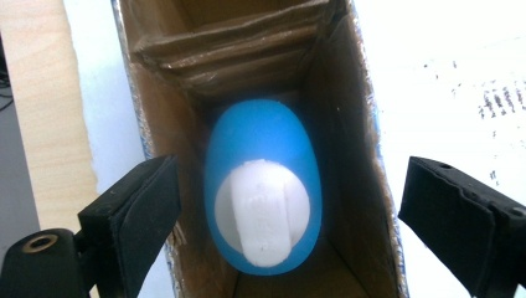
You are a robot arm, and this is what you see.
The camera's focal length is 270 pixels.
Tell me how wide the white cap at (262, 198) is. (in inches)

1.3 in

